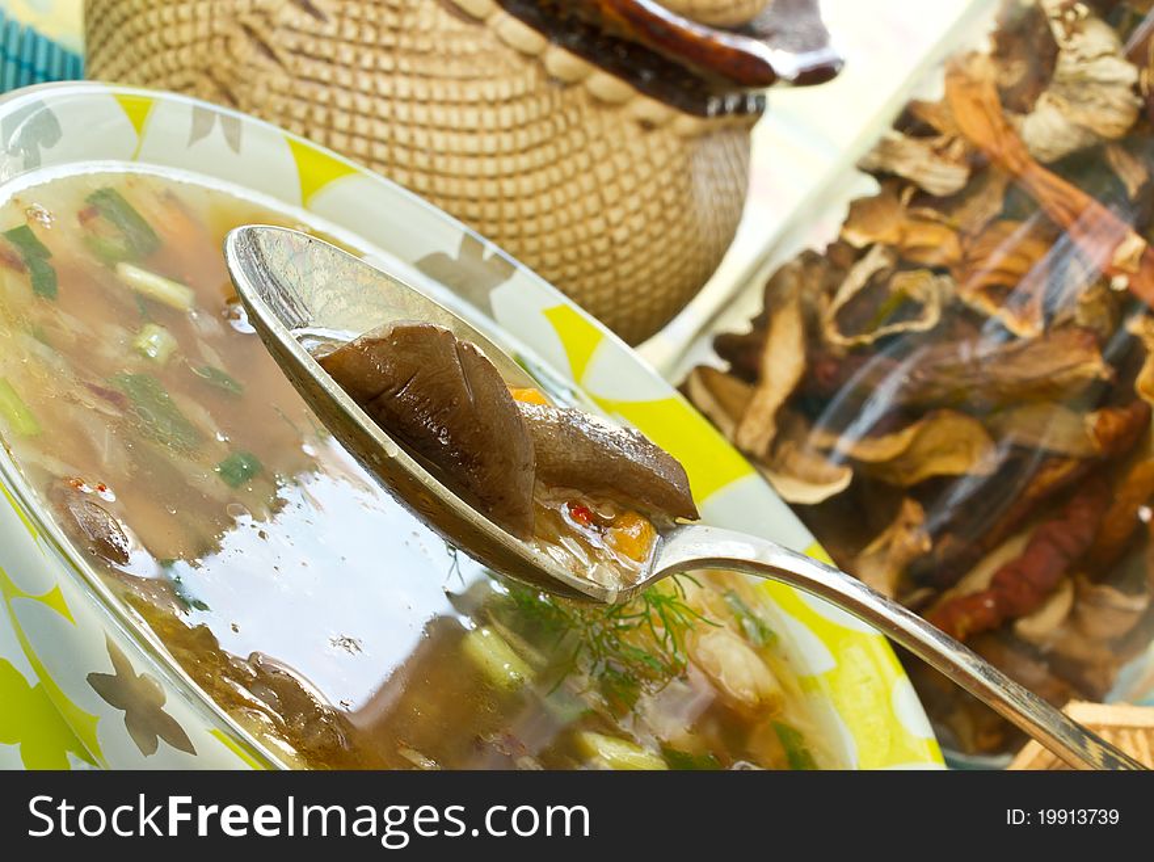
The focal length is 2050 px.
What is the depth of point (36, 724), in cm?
22.7
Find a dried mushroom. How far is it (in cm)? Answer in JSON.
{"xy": [919, 449], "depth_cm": 33.0}
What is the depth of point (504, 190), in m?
0.319
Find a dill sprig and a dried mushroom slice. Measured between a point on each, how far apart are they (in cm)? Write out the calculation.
Dill sprig: at (614, 638), depth ≈ 28.1 cm
Dried mushroom slice: at (778, 358), depth ≈ 34.5 cm
Gap across the image ≈ 5.0 cm
Depth gap = 34.5 - 28.1 = 6.4 cm
Distance = sqrt(gap across the image^2 + depth gap^2) = sqrt(5.0^2 + 6.4^2) = 8.1 cm
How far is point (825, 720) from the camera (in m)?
0.292
